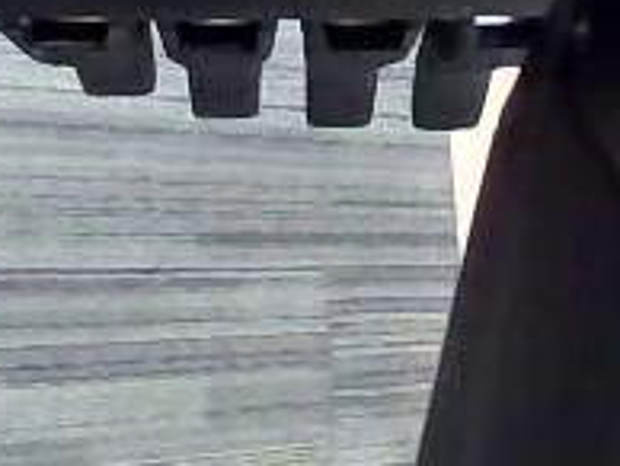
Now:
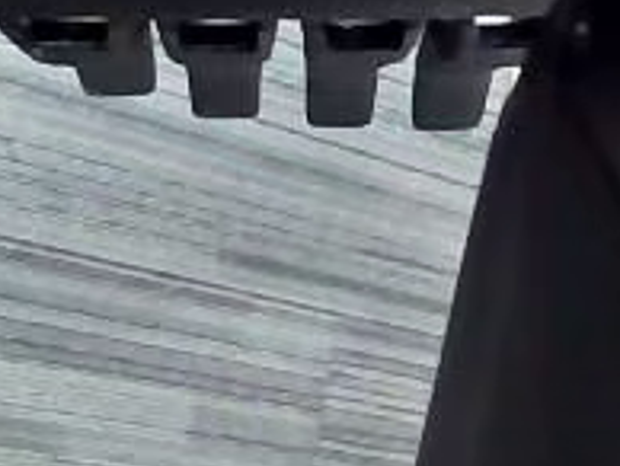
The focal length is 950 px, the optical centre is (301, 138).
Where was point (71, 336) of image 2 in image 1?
[72, 350]
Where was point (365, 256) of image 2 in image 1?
[338, 206]
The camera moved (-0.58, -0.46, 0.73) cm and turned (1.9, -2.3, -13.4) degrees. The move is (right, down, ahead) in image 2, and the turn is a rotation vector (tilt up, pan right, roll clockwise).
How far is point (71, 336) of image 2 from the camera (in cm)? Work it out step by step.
In image 1: (72, 350)
Lens distortion: small
Without the rotation = (72, 350) rotated by (-1.9, 2.3, 13.4) degrees = (64, 326)
Shift in y = 326 - 336 = -10 px
Pixels from centre = 326 - 138 = 188 px
Depth = (focal length * move down - pixels from centre * move ahead) / shift = (950 * (-0.46) - 188 * 0.73) / (-10) = (-437 - 137.24) / (-10) = -574.24 / (-10) = 57.4 cm
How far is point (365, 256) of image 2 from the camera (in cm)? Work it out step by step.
In image 1: (338, 206)
Lens distortion: small
Without the rotation = (338, 206) rotated by (-1.9, 2.3, 13.4) degrees = (356, 249)
Shift in x = 356 - 365 = -9 px, too small to triangulate
Estimated depth ~ 66.5 cm
